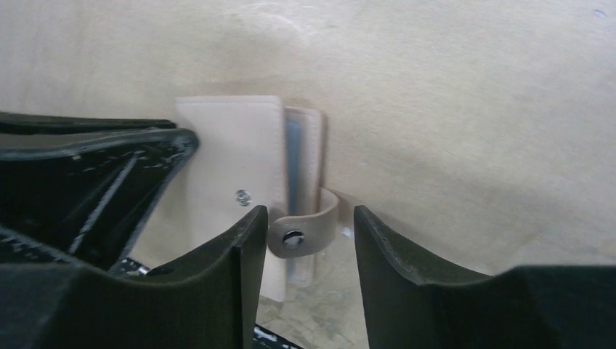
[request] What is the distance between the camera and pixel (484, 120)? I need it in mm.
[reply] 137
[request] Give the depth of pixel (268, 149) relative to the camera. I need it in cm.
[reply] 15.9
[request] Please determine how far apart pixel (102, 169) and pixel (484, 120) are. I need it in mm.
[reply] 166
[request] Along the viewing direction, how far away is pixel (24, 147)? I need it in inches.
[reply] 4.1
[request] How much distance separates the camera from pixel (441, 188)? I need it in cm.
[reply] 15.2
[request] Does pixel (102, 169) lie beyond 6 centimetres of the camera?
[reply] yes
